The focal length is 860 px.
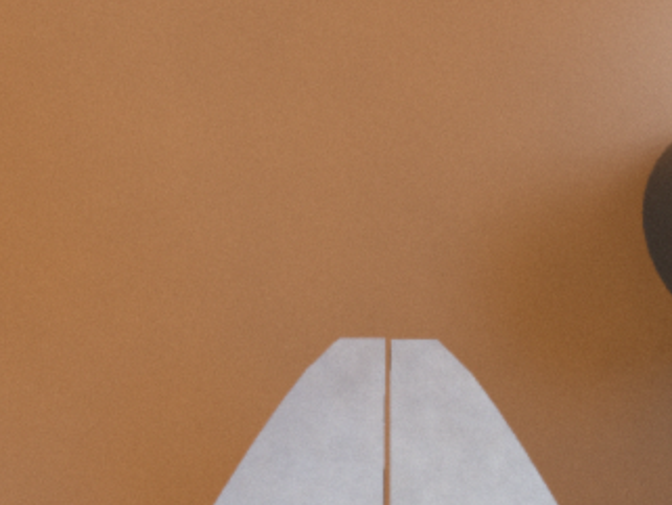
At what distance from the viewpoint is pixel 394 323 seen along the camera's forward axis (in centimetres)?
22.0

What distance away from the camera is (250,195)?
22.1cm

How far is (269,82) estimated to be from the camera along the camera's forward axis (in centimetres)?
22.8

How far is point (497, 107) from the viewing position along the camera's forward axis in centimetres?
23.7

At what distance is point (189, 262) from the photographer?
0.706 feet
